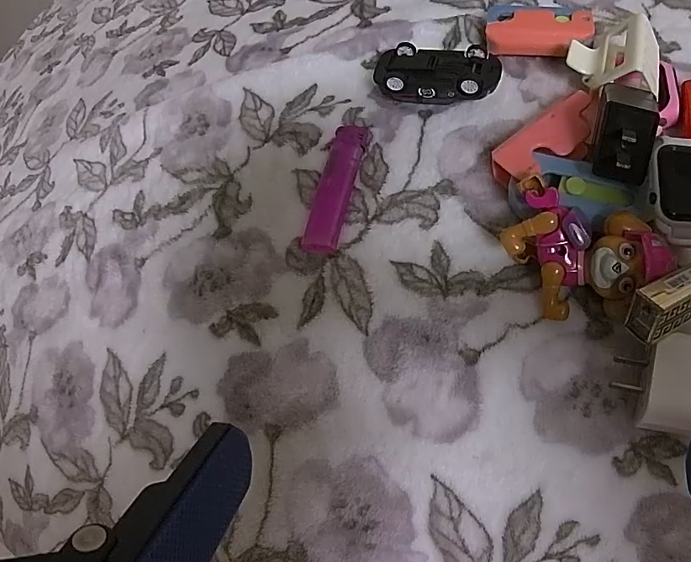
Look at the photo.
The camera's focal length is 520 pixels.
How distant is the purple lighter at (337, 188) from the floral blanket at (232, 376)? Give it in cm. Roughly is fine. 11
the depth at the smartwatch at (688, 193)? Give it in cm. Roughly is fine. 19
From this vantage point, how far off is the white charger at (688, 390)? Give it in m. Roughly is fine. 0.17
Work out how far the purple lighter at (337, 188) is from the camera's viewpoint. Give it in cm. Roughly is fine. 28
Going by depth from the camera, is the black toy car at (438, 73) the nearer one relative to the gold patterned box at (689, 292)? No.
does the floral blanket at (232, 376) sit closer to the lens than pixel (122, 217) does Yes.
